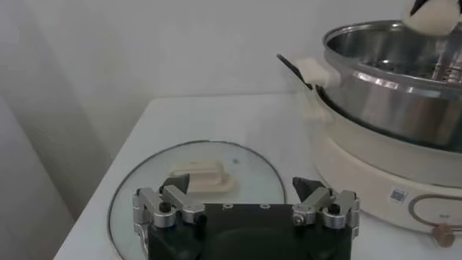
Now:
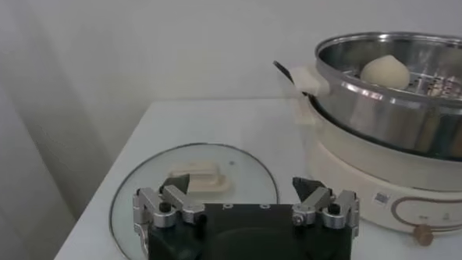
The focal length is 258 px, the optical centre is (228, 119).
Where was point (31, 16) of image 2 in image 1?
[26, 12]
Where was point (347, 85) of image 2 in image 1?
[359, 75]
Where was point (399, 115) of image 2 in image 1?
[416, 106]
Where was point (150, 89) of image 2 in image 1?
[150, 86]
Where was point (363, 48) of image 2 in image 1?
[374, 37]
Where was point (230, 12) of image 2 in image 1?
[232, 4]
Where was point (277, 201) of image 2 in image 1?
[284, 201]
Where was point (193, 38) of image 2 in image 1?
[194, 32]
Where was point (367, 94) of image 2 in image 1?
[380, 83]
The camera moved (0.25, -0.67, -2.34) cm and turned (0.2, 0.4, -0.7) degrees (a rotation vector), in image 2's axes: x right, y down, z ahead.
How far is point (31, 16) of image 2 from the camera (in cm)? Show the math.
In image 1: (26, 12)
Lens distortion: small
Corrected for the turn = (26, 12) rotated by (-0.2, -0.4, 0.7) degrees = (25, 10)
Disparity in x = 25 - 31 = -6 px, too small to triangulate
Estimated depth: about 63.9 cm
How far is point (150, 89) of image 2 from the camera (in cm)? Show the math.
In image 1: (150, 86)
Lens distortion: small
Corrected for the turn = (150, 86) rotated by (-0.2, -0.4, 0.7) degrees = (148, 86)
Disparity in y = 86 - 89 = -3 px, too small to triangulate
Estimated depth: about 73.8 cm
